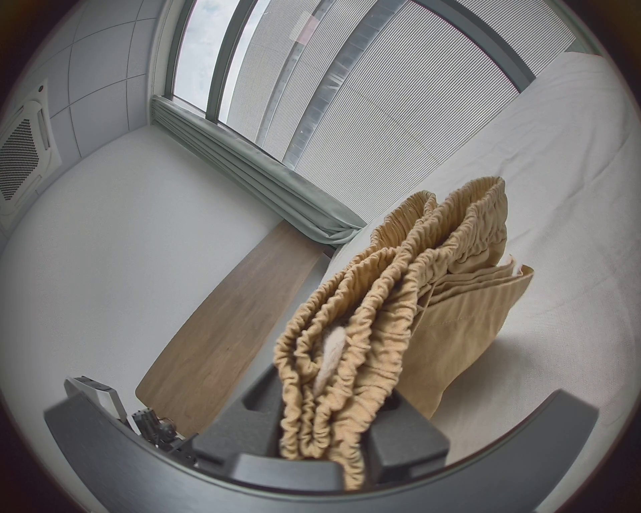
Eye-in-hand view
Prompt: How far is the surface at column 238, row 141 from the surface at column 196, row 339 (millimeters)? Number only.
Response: 1284

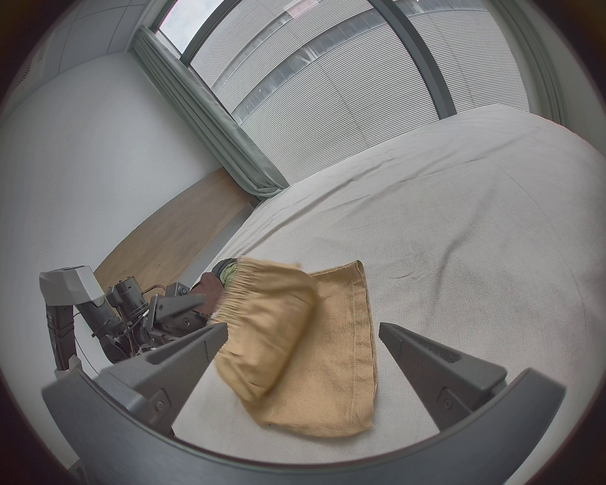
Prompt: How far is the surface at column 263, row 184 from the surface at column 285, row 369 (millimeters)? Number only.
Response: 1332

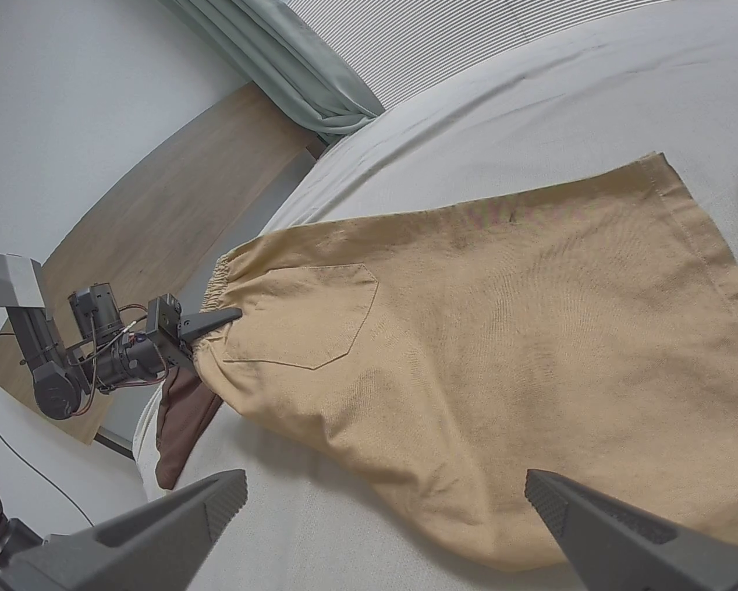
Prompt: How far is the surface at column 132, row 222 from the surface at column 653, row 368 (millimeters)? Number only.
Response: 1149

